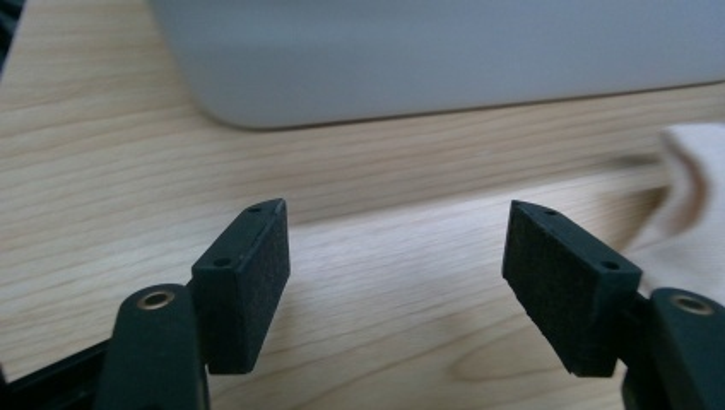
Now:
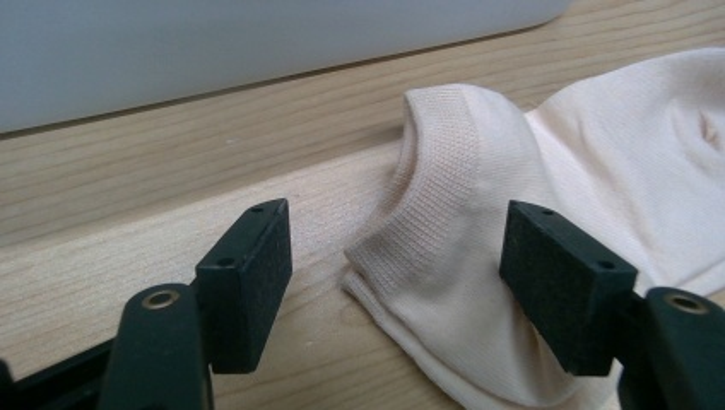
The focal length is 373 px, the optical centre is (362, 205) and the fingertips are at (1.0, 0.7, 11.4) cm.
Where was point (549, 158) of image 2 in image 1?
out of view
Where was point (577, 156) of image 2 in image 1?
out of view
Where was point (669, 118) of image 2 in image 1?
out of view
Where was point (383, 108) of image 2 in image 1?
[607, 139]
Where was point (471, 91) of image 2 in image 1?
out of view
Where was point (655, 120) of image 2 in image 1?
out of view
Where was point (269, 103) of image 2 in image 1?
[506, 124]
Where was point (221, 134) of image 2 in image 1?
[472, 146]
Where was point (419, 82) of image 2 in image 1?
[633, 120]
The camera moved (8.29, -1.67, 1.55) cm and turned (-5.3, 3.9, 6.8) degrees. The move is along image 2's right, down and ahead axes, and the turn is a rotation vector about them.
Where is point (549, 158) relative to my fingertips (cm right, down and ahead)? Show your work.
In image 1: out of view, so can't triangulate
Depth ≈ 13.5 cm
Right of the camera = (x − centre x) × depth ÷ focal length = (549 − 362) × 13.5 ÷ 373 = 6.8 cm
Down from the camera = (y − centre y) × depth ÷ focal length = (158 − 205) × 13.5 ÷ 373 = -1.7 cm
From the fingertips = (right, down, depth) − fingertips = (6.8, -1.7, 13.5) − (1.0, 0.7, 11.4) = (5.8, -2.4, 2.1) cm
Between the fingers? no
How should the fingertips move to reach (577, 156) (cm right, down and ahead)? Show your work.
In image 1: out of view, so can't triangulate
Depth ≈ 13.8 cm
Right of the camera = (x − centre x) × depth ÷ focal length = (577 − 362) × 13.8 ÷ 373 = 8.0 cm
Down from the camera = (y − centre y) × depth ÷ focal length = (156 − 205) × 13.8 ÷ 373 = -1.8 cm
From the fingertips = (right, down, depth) − fingertips = (8.0, -1.8, 13.8) − (1.0, 0.7, 11.4) = (7.0, -2.5, 2.4) cm
Between the fingers? no
